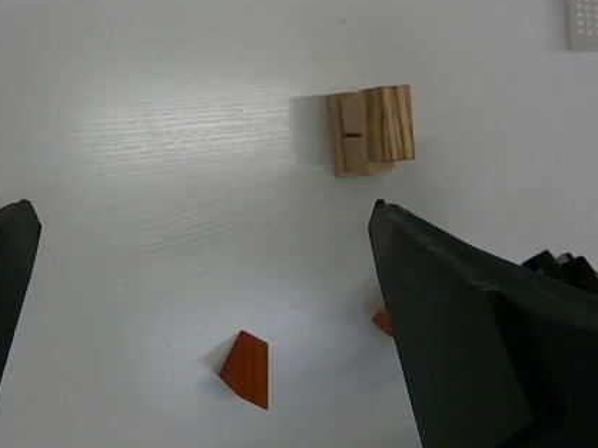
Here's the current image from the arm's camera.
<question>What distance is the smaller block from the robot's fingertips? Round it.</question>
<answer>approx. 13 in</answer>
